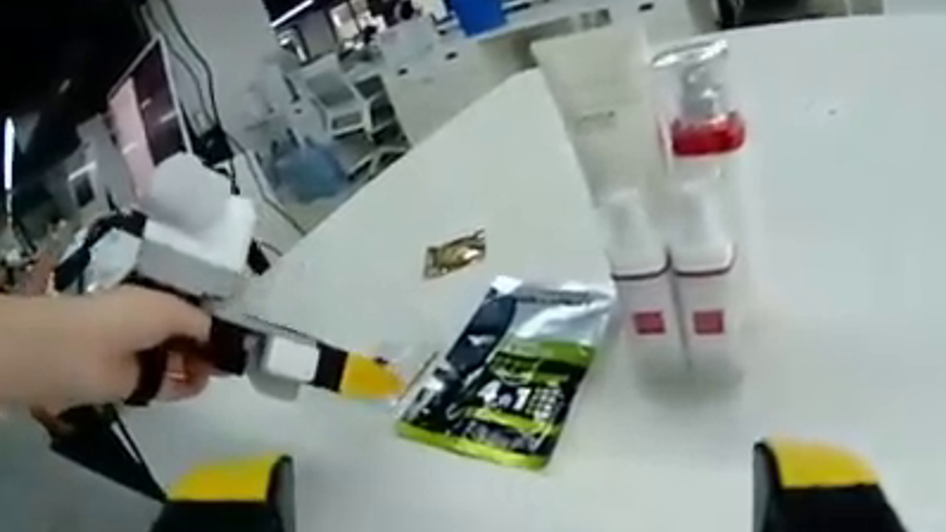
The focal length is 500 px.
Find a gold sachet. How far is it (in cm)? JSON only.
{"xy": [452, 250], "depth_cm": 50.3}
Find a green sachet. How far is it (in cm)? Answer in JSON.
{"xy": [512, 362], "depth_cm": 32.3}
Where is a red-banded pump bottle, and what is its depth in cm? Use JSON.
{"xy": [707, 136], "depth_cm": 22.7}
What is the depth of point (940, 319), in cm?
21.4
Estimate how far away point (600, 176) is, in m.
0.263
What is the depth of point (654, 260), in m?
0.223
